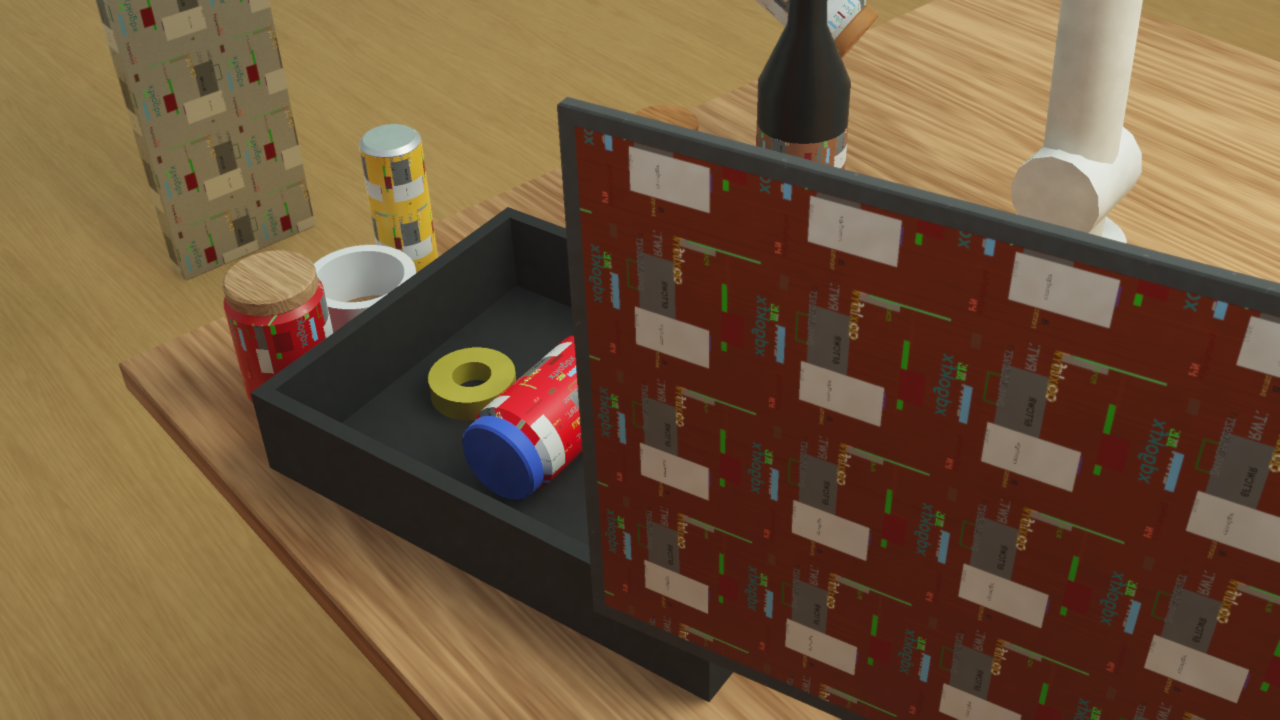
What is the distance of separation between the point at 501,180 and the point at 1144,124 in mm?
1522

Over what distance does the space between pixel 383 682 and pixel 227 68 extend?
112.7 centimetres

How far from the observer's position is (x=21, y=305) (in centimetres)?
245.9

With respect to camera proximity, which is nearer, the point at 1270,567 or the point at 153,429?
the point at 1270,567

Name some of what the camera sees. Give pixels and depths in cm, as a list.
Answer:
- jar (528, 428): 99.8 cm

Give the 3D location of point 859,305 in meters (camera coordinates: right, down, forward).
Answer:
(0.092, -0.023, 0.590)

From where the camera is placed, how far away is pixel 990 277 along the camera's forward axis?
0.55 meters

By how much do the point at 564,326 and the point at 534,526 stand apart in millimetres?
318

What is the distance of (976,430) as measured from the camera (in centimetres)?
59.5

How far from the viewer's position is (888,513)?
2.133ft

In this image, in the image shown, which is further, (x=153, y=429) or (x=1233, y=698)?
(x=153, y=429)

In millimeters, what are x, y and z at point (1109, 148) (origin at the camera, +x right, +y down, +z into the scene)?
(386, -174, 1153)

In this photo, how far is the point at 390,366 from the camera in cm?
113.7

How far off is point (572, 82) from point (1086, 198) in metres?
2.02

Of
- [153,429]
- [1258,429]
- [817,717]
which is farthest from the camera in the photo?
[153,429]

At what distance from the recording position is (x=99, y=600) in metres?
1.91

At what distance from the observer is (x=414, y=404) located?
3.691ft

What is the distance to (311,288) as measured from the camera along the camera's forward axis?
42.31 inches
